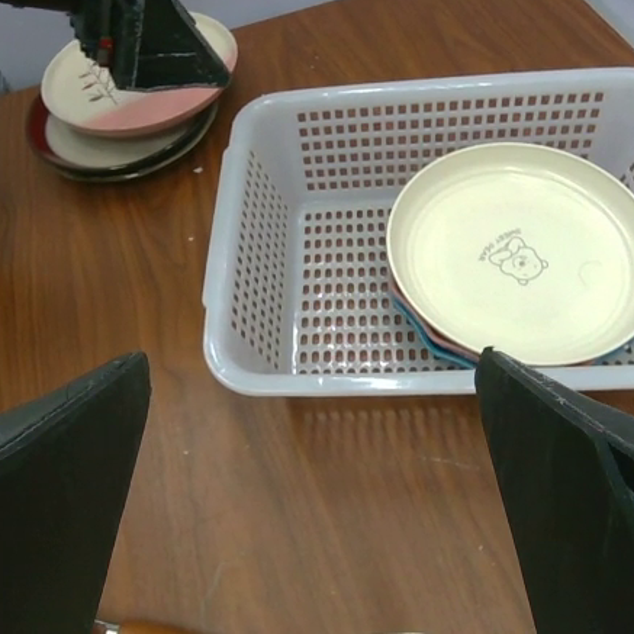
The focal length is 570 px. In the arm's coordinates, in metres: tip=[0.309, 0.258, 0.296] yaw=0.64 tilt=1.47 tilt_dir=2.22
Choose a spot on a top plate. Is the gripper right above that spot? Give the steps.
Top plate: at (525, 253)
Spot straight below the gripper: (355, 551)
Gap right in the image ≈ 0.141 m
Gap up in the image ≈ 0.201 m
Image right, in the arm's axes = (cos(yaw), sin(yaw)) = (cos(0.64), sin(0.64)) = (0.802, 0.597)
Image up, in the arm's axes = (-sin(yaw), cos(yaw)) = (-0.597, 0.802)
Move = gap right × image right + gap up × image up = 0.141 × (0.802, 0.597) + 0.201 × (-0.597, 0.802) = (-0.007, 0.245) m
Target = tip + move = (0.309, 0.258) + (-0.007, 0.245) = (0.302, 0.503) m
Length of the move = √((-0.007)² + 0.245²) = 0.245 m
Lined up (within 0.02 m)? 0.245 ≥ 0.02, so no
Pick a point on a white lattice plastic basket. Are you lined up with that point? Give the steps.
White lattice plastic basket: at (302, 321)
Spot straight below the gripper: (355, 551)
Gap right in the image ≈ -0.036 m
Gap up in the image ≈ 0.176 m
Image right, in the arm's axes = (cos(yaw), sin(yaw)) = (cos(0.64), sin(0.64)) = (0.802, 0.597)
Image up, in the arm's axes = (-sin(yaw), cos(yaw)) = (-0.597, 0.802)
Move = gap right × image right + gap up × image up = -0.036 × (0.802, 0.597) + 0.176 × (-0.597, 0.802) = (-0.134, 0.120) m
Target = tip + move = (0.309, 0.258) + (-0.134, 0.120) = (0.175, 0.378) m
Length of the move = √((-0.134)² + 0.120²) = 0.180 m
Lined up (within 0.02 m)? 0.180 ≥ 0.02, so no
